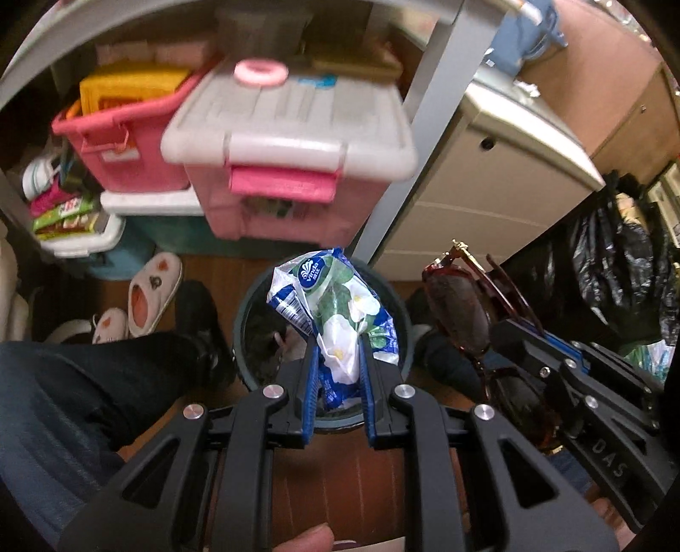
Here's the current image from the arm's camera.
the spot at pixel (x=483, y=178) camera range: 341 millimeters
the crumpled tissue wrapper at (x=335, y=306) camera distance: 120 millimeters
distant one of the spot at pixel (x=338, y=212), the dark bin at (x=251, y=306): the dark bin at (x=251, y=306)
